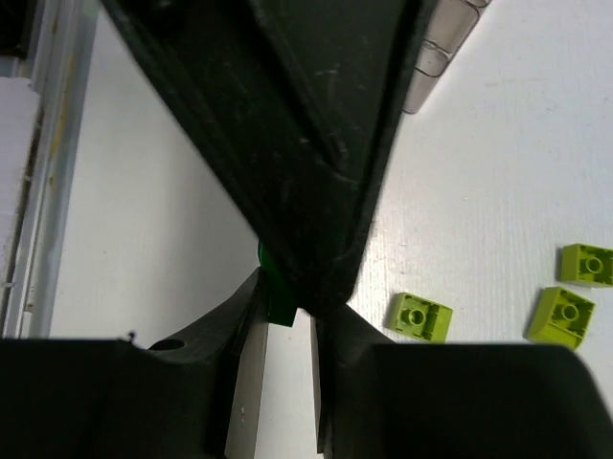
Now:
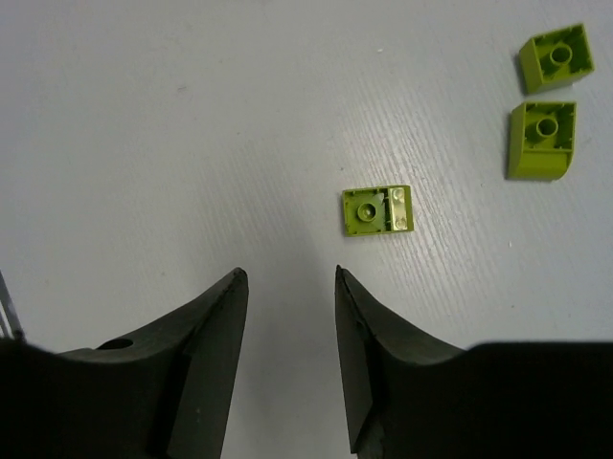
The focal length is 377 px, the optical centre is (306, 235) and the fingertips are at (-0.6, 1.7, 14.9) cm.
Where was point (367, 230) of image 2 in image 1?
[408, 331]
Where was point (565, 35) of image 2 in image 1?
[599, 253]
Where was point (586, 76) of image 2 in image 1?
[603, 287]
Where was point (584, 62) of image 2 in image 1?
[607, 278]
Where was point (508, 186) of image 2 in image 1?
[523, 343]
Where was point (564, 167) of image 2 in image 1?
[572, 347]
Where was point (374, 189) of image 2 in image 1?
[426, 302]
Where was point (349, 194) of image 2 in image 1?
[407, 297]
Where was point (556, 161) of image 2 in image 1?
[567, 340]
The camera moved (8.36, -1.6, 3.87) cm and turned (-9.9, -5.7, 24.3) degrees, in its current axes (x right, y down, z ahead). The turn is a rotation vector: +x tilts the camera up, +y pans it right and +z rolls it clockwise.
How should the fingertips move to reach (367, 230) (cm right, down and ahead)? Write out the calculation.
Match in image 1: (408, 331)
Lens distortion: small
Without the rotation = (408, 331) rotated by (9.9, 5.7, -24.3) degrees = (464, 209)
Shift in x = 464 - 367 = 97 px
Pixels from centre = 464 - 306 = 158 px
Depth = (focal length × move right - pixels from centre × move ahead) / shift = (377 × 8.36 - 158 × 3.87) / 97 = (3151.72 - 611.46) / 97 = 2540.26 / 97 = 26.2 cm
Right of the camera = (x - centre x) × depth / focal length = (367 - 306) × 26.2 / 377 = 4.2 cm
Down from the camera = (y - centre y) × depth / focal length = (230 - 235) × 26.2 / 377 = -0.3 cm
From the fingertips = (right, down, depth) - fingertips = (4.2, -0.3, 26.2) - (-0.6, 1.7, 14.9) = (4.8, -2.0, 11.3) cm
Would closing now pinch that exact spot? no
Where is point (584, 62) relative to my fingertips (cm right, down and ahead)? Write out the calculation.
Match in image 1: (607, 278)
Lens distortion: small
Without the rotation = (607, 278) rotated by (9.9, 5.7, -24.3) degrees = (658, 64)
Shift in x = 658 - 584 = 74 px
Pixels from centre = 658 - 306 = 352 px
Depth = (focal length × move right - pixels from centre × move ahead) / shift = (377 × 8.36 - 352 × 3.87) / 74 = (3151.72 - 1362.24) / 74 = 1789.48 / 74 = 24.2 cm
Right of the camera ≈ 18.1 cm
Down from the camera ≈ -11.3 cm
From the fingertips = (right, down, depth) - fingertips = (18.1, -11.3, 24.2) - (-0.6, 1.7, 14.9) = (18.7, -13.0, 9.3) cm
Would closing now pinch that exact spot? no
